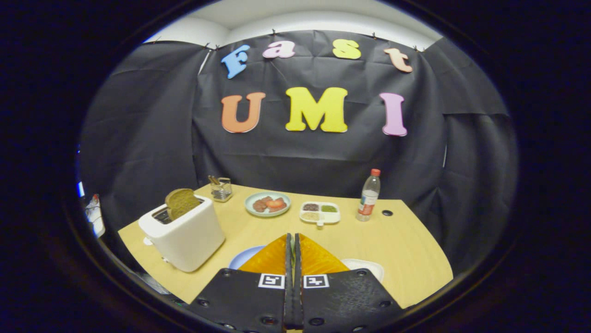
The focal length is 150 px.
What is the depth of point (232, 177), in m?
0.948
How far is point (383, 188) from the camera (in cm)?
83.7
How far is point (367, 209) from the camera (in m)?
0.513
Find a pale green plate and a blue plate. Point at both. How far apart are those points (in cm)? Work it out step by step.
Pale green plate: pixel (251, 208), depth ~ 58.9 cm
Blue plate: pixel (243, 258), depth ~ 30.4 cm
Gap in the image plane ~ 9.7 cm
Depth gap = 58.9 - 30.4 = 28.5 cm
Total distance = sqrt(gap in the image plane**2 + depth gap**2) = sqrt(9.7**2 + 28.5**2) = 30.1 cm
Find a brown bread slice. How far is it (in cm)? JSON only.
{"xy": [181, 202], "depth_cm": 25.9}
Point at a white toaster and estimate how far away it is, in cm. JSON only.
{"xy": [184, 236], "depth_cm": 21.3}
